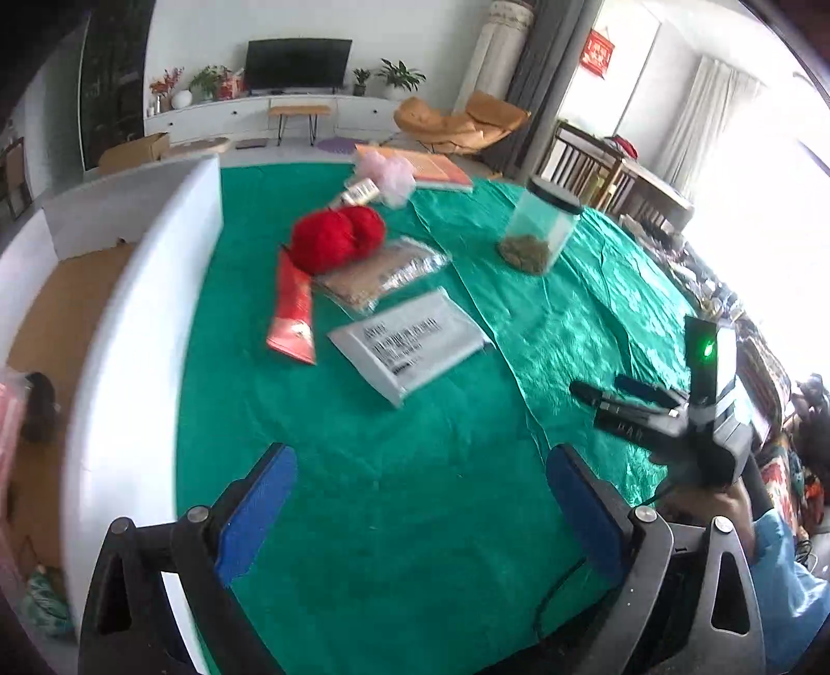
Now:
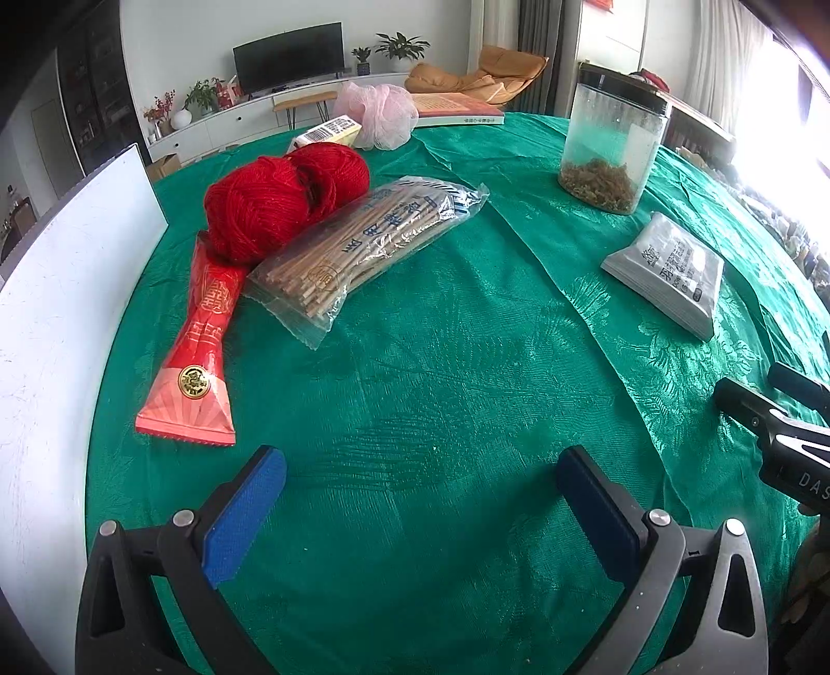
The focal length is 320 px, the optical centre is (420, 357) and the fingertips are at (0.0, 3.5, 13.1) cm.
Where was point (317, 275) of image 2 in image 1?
[362, 288]
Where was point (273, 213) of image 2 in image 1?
[339, 249]
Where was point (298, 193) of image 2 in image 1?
[352, 239]
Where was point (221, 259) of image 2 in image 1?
[302, 268]
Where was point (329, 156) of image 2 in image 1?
[367, 218]
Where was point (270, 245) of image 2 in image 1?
[332, 266]
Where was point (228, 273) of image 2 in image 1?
[307, 277]
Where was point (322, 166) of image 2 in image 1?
[364, 224]
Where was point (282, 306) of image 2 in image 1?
[339, 300]
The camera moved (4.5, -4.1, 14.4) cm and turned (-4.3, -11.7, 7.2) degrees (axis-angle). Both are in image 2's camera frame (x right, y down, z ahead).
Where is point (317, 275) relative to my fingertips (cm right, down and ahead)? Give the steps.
Same point in image 1: (362, 288)
Lens distortion: small
Corrected for the turn = (362, 288) rotated by (4.3, 11.7, -7.2) degrees = (418, 268)
Disparity in x = 418 − 317 = 101 px
Pixels from centre = 418 − 420 = -2 px
Depth = (focal length × move right − pixels from centre × move ahead) ÷ disparity = (320 × 4.5 − (-2) × 14.4) ÷ 101 = (1440 − (-28.8)) ÷ 101 = 1468.8 ÷ 101 = 14.5 cm
Right of the camera ≈ -5.0 cm
Down from the camera ≈ -4.0 cm
Offset = (right, down, depth) − fingertips = (-5.0, -4.0, 14.5) − (0.0, 3.5, 13.1) = (-5.0, -7.5, 1.4) cm
Is that point where the fingertips would close? no
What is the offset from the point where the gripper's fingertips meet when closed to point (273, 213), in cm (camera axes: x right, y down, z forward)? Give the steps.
Same point in image 1: (339, 249)
Lens distortion: too large to triangulate
Estimated depth ≈ 14.1 cm
Right of the camera ≈ -7.6 cm
Down from the camera ≈ -7.5 cm
Offset = (right, down, depth) − fingertips = (-7.6, -7.5, 14.1) − (0.0, 3.5, 13.1) = (-7.6, -11.0, 1.0) cm
Is that point where the fingertips would close? no
